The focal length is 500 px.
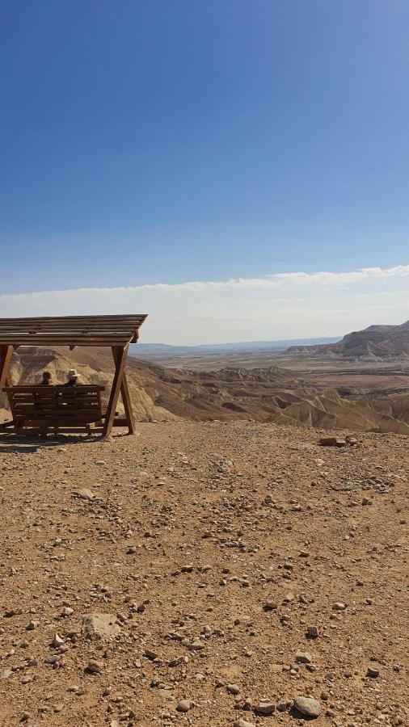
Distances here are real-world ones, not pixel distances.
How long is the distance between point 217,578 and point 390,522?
3037mm

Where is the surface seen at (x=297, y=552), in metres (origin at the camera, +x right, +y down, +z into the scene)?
(1.16, 2.37, 6.23)

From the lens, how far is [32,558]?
19.0 ft

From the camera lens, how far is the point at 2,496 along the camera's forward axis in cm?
777

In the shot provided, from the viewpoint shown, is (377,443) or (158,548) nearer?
(158,548)

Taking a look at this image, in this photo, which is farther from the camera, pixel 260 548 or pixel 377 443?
pixel 377 443

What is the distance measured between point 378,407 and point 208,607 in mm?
41628

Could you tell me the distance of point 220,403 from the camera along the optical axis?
54781 mm

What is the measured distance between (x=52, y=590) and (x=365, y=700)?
123 inches

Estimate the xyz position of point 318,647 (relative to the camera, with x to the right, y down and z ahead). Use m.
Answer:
(0.98, 2.46, 4.29)

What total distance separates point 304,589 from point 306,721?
1.87 meters

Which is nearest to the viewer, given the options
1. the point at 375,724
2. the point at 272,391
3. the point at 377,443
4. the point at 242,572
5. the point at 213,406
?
the point at 375,724

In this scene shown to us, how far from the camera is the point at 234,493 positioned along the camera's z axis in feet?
27.1

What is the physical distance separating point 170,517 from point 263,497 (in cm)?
170

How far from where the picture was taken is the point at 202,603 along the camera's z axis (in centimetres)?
501

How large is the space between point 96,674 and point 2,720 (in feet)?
2.37

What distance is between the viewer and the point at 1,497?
7.73 m

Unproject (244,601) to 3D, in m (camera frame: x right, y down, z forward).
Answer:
(0.41, 2.43, 5.06)

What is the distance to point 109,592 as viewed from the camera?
5.10 meters

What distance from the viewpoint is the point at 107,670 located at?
3.96 m

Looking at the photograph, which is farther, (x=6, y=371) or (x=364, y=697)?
(x=6, y=371)

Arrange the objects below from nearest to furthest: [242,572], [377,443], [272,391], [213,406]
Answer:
[242,572] < [377,443] < [213,406] < [272,391]

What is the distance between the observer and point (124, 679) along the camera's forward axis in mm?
3855
